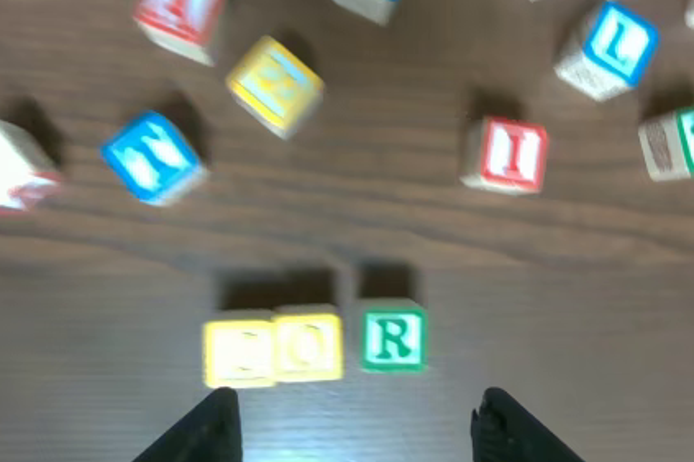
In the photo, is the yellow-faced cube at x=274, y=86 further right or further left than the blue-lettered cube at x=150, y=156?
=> right
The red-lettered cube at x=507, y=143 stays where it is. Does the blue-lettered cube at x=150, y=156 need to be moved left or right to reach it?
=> right
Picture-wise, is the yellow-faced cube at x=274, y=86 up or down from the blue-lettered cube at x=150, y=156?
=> up
